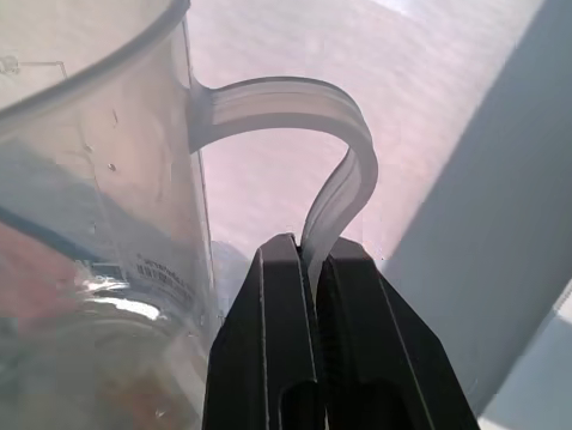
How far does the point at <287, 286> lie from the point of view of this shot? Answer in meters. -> 0.075 m
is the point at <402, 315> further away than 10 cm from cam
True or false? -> False
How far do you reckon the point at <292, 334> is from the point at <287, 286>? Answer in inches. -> 0.4 in
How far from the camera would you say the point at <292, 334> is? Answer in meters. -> 0.080 m
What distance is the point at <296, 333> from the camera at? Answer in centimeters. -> 8.1 cm
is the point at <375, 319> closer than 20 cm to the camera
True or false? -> True
